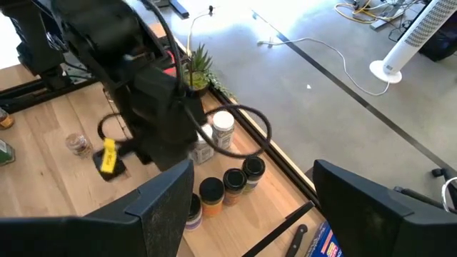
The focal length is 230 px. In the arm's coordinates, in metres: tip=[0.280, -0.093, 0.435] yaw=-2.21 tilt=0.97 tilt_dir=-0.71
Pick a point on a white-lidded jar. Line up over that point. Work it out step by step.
White-lidded jar: pixel (203, 150)
Going straight down, the gripper lands: below the picture
Offset right in the picture ≈ -0.039 m
Offset up in the picture ≈ 0.198 m
Picture right, in the arm's axes = (cos(yaw), sin(yaw)) = (cos(-2.21), sin(-2.21)) = (-0.597, -0.803)
Picture up, in the arm's axes = (-sin(yaw), cos(yaw)) = (0.803, -0.597)
Move = offset right × picture right + offset up × picture up = -0.039 × (-0.597, -0.803) + 0.198 × (0.803, -0.597) = (0.182, -0.087) m
New position = tip + move = (0.280, -0.093) + (0.182, -0.087) = (0.462, -0.180) m
Distance to move = √(0.182² + (-0.087)²) = 0.202 m
Already lined up (within 0.02 m)? 0.202 ≥ 0.02, so no
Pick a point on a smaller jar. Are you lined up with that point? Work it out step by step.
Smaller jar: pixel (223, 118)
Going straight down, the gripper lands: below the picture
Offset right in the picture ≈ -0.003 m
Offset up in the picture ≈ 0.253 m
Picture right, in the arm's axes = (cos(yaw), sin(yaw)) = (cos(-2.21), sin(-2.21)) = (-0.597, -0.803)
Picture up, in the arm's axes = (-sin(yaw), cos(yaw)) = (0.803, -0.597)
Move = offset right × picture right + offset up × picture up = -0.003 × (-0.597, -0.803) + 0.253 × (0.803, -0.597) = (0.205, -0.149) m
New position = tip + move = (0.280, -0.093) + (0.205, -0.149) = (0.485, -0.242) m
Distance to move = √(0.205² + (-0.149)²) = 0.253 m
Lined up (within 0.02 m)? 0.253 ≥ 0.02, so no
